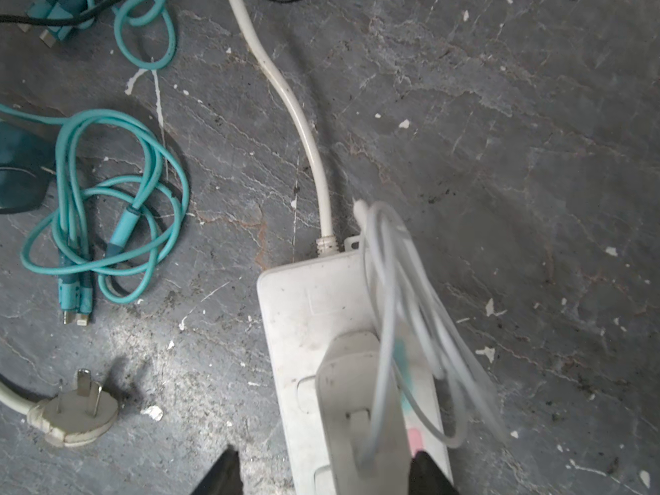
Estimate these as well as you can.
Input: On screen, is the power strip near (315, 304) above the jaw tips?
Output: Yes.
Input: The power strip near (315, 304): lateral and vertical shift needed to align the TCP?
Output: 0.3 inches to the left and 0.1 inches up.
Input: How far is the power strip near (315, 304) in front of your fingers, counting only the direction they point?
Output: Around 3.1 inches.
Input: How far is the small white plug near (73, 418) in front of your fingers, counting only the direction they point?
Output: Around 2.3 inches.
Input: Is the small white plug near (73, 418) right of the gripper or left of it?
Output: Left.
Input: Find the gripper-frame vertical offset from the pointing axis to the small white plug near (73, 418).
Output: 1.9 inches down.
